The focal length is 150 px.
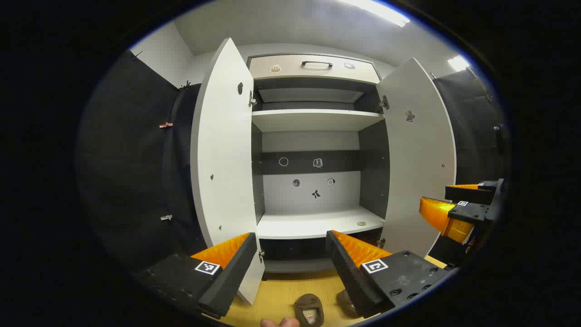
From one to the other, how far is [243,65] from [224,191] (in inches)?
15.38

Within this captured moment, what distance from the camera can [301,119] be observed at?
1.672 ft

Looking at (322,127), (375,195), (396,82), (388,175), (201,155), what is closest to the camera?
(201,155)

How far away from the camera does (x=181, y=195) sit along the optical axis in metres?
0.778

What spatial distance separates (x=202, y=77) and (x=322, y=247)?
1611mm

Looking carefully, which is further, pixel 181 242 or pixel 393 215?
pixel 181 242

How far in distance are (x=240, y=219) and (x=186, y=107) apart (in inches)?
42.10

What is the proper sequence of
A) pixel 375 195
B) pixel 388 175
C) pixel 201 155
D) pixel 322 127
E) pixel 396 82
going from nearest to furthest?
1. pixel 201 155
2. pixel 396 82
3. pixel 388 175
4. pixel 375 195
5. pixel 322 127

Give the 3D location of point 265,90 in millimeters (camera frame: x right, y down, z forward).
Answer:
(-104, -366, 540)

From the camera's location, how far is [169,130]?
748 millimetres

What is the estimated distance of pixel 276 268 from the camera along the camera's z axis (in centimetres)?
42.9

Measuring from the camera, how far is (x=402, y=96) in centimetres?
28.8

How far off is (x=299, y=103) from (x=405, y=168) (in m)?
0.597

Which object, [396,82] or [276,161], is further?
[276,161]

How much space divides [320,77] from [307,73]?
50 mm

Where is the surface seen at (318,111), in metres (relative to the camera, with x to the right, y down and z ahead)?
(0.094, -0.200, 0.439)

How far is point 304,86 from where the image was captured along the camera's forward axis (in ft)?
1.680

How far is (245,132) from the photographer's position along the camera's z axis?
0.385 meters

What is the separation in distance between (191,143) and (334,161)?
65.2 centimetres

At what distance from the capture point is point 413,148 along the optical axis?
290 mm

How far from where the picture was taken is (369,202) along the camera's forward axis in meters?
0.578

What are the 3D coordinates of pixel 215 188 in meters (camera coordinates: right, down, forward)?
(-0.121, 0.043, 0.213)
